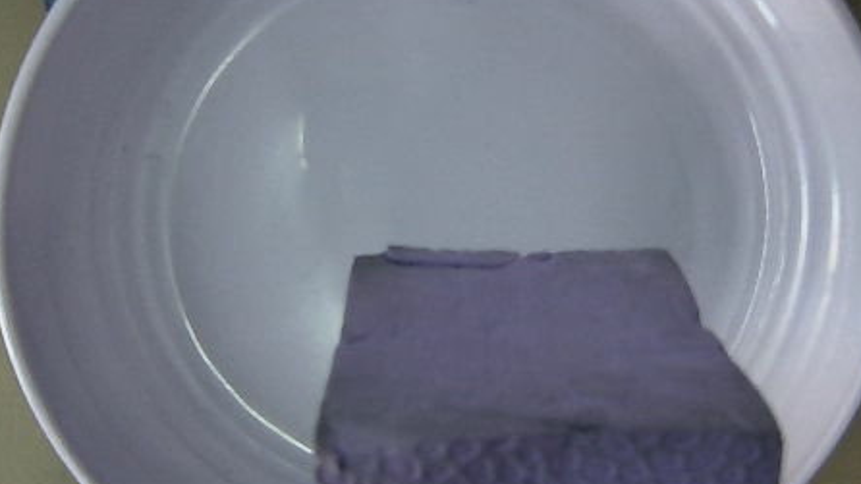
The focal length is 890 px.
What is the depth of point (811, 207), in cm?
20.8
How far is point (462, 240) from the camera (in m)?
0.218
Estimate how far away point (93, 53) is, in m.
0.186
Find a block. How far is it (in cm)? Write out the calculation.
Position in the image: (549, 442)
Edges: (317, 450), (780, 450)
Size in the image = 780 − 317 = 463 px
True size ≈ 5.9 cm
Depth = focal length × true size ÷ size in the image = 890 × 5.9 ÷ 463 = 11.3 cm
